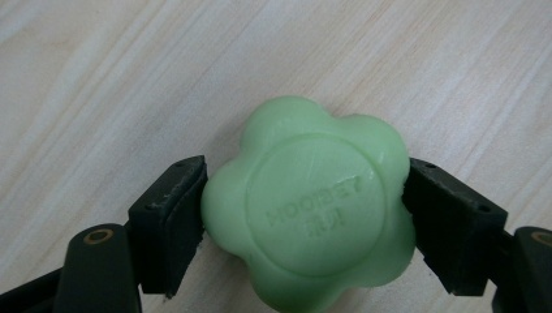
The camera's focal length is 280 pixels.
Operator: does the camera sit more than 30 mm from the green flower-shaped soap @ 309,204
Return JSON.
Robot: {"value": true}
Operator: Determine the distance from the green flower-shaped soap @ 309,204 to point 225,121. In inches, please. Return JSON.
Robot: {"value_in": 2.3}
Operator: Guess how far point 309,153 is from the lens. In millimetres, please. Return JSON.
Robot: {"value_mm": 69}
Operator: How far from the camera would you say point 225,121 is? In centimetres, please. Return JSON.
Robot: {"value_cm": 11.2}
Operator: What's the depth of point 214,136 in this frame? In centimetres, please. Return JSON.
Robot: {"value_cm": 11.2}
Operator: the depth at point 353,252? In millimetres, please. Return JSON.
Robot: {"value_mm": 70}
